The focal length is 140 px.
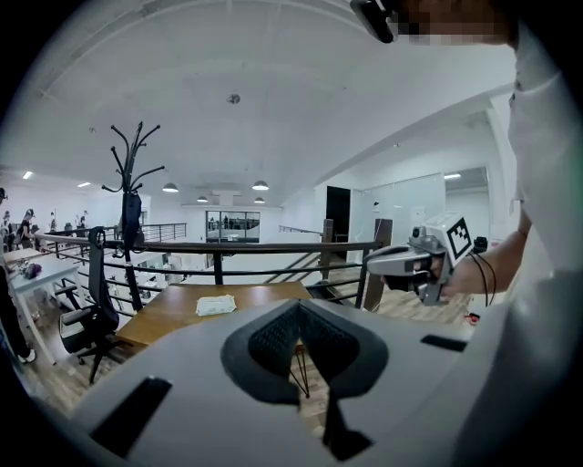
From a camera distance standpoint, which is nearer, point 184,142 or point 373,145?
point 373,145

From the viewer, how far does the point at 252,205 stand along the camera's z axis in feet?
22.289

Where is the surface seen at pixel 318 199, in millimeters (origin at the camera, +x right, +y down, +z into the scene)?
(700, -970, 3735)

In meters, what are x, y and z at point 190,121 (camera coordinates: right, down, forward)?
(-2.383, -2.618, 2.218)

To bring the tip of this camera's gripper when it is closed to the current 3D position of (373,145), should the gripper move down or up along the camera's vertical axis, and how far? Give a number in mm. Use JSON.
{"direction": "up", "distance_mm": 1121}

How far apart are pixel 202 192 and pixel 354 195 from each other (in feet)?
21.213

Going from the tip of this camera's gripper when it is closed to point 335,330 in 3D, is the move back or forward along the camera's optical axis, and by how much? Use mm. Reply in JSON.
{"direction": "back", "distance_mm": 42}

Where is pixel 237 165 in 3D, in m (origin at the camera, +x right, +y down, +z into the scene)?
(-1.995, -2.447, 4.418)

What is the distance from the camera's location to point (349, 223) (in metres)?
4.103

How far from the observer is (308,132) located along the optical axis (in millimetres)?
2867

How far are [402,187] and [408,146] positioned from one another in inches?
40.40

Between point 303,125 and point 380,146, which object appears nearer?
point 380,146

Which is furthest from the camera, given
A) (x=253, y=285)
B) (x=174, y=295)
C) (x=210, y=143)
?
(x=210, y=143)

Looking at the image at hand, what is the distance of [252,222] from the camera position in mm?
6884

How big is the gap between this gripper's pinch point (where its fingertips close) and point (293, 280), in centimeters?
274.5

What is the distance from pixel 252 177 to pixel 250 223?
241.5 cm

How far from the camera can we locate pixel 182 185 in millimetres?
5166

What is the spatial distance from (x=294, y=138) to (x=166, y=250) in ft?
11.792

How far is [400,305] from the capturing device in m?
1.737

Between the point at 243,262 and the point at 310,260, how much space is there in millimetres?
1316

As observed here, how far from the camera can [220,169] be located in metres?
4.595

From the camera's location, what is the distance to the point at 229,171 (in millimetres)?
4749

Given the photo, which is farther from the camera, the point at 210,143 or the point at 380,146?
the point at 210,143

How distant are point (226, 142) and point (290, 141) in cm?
181.3

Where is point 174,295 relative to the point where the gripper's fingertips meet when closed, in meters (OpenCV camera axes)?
(-0.740, 0.329, 0.539)

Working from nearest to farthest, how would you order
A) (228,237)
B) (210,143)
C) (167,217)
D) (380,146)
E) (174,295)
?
1. (174,295)
2. (380,146)
3. (210,143)
4. (167,217)
5. (228,237)

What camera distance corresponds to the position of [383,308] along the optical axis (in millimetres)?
1711
